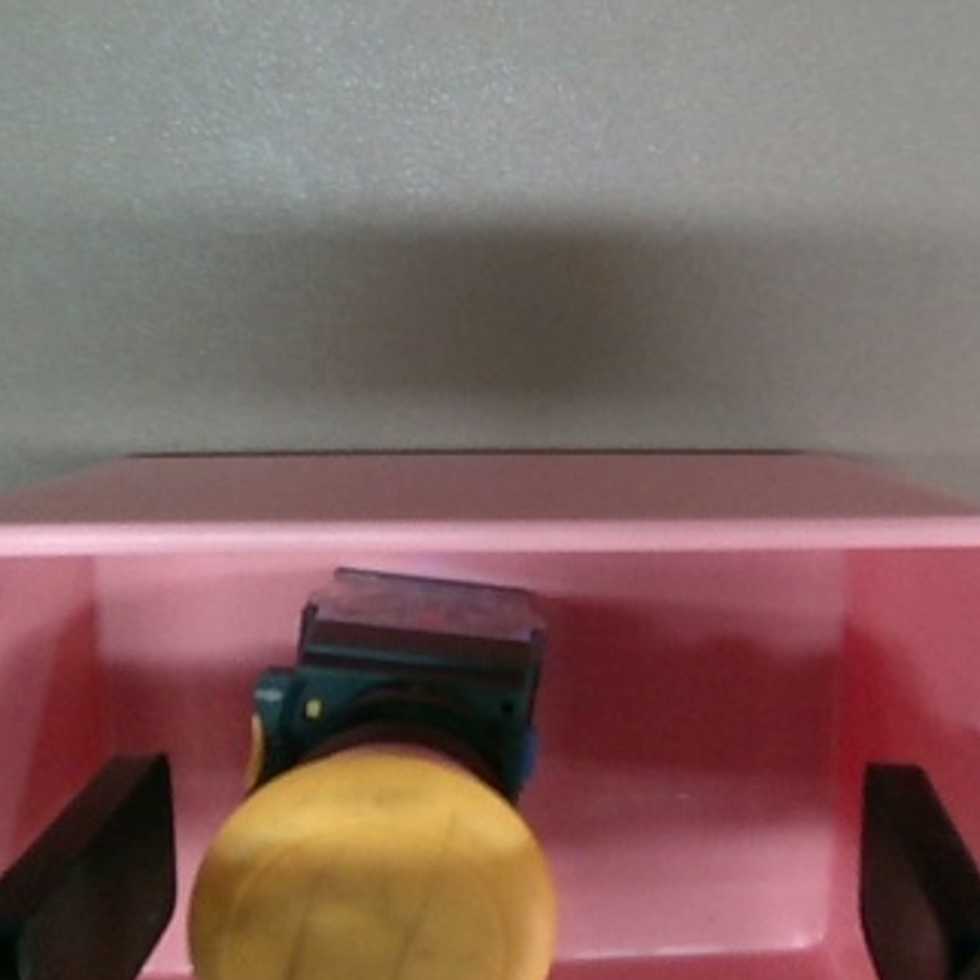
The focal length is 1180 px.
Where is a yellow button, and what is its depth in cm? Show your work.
Pixel: (371, 929)
Edge pixels: (192, 917), (553, 917)
Span in the image = 553 - 192 = 361 px
True span ≈ 3.8 cm
Distance = focal length · true span / span in the image = 1180 · 3.8 / 361 = 12.4 cm
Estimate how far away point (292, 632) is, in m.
0.198
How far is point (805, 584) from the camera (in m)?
0.207
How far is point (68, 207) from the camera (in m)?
0.189
